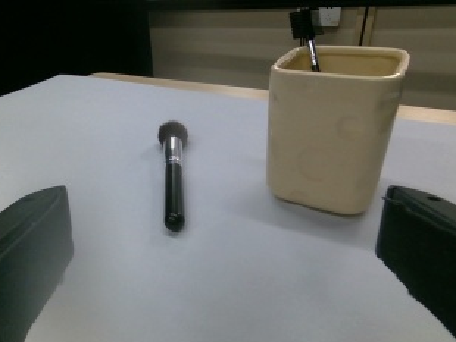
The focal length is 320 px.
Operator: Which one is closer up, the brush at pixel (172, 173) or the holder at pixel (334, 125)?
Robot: the holder
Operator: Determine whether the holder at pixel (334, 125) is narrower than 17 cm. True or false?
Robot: true
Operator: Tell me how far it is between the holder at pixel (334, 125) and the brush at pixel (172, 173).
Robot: about 14.2 cm
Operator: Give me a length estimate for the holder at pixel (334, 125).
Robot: about 12.9 cm
